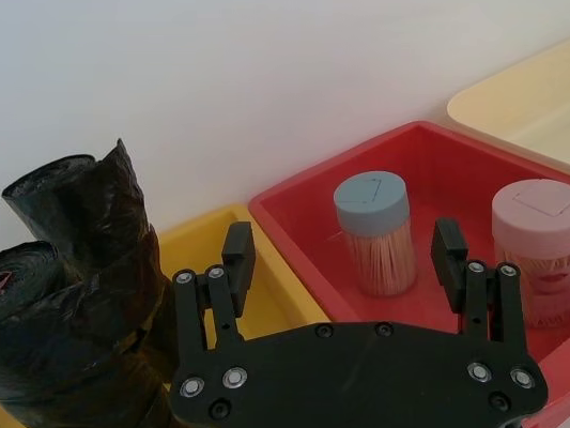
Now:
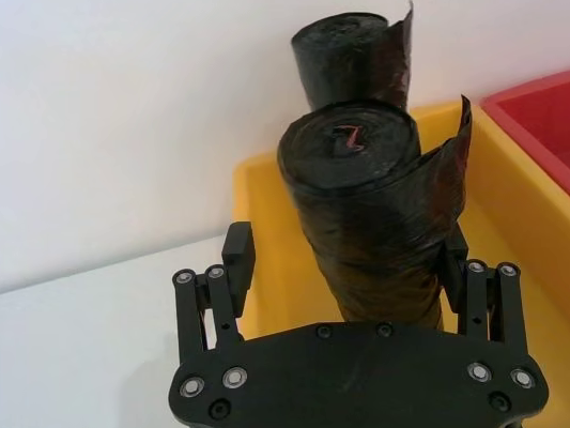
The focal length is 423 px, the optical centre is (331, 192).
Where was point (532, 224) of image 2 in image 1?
[286, 308]
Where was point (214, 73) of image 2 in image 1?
out of view
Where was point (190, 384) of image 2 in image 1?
on the gripper
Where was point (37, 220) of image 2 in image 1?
out of view
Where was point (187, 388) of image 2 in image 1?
on the gripper
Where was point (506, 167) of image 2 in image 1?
[261, 260]
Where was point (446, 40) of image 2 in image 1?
[197, 158]
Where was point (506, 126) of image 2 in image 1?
[263, 223]
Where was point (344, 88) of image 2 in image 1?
[56, 226]
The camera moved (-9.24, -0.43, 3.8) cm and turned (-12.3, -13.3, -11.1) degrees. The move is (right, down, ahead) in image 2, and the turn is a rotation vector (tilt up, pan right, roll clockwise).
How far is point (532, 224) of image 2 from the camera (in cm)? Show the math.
Match in image 1: (286, 308)
Lens distortion: small
Without the rotation = (286, 308) rotated by (12.3, 13.3, 11.1) degrees = (372, 213)
Disparity in x = 372 - 532 = -160 px
Pixels from centre = 372 - 331 = 41 px
Depth = (focal length · move right - pixels from centre · move ahead) / disparity = (423 · (-9.24) - 41 · 3.8) / (-160) = (-3908.52 - 155.8) / (-160) = -4064.32 / (-160) = 25.4 cm
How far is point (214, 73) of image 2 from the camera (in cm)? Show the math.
Match in image 1: out of view, so can't triangulate
Depth ≈ 25.8 cm
